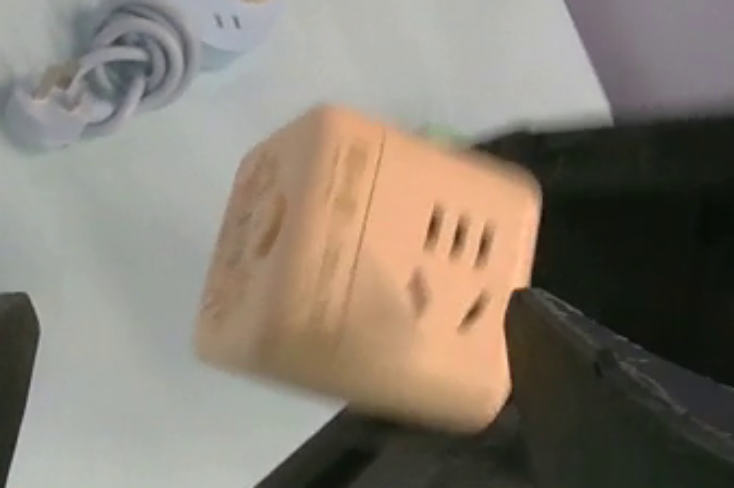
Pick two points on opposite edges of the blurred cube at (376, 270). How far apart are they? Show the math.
Actual size ~ 5.6 cm
Edge pixels: (338, 397), (417, 136)
Apparent size = sqrt((417 - 338)**2 + (397 - 136)**2) = 273 px
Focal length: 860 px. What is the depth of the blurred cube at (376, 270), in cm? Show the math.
Distance from the camera = focal length * actual size / apparent size = 860 * 5.6 / 273 = 17.6 cm
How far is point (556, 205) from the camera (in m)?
0.240
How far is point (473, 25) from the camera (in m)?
0.677
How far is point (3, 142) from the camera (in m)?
0.398
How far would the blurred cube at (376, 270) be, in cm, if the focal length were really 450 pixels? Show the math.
Distance from the camera = focal length * actual size / apparent size = 450 * 5.6 / 273 = 9.2 cm
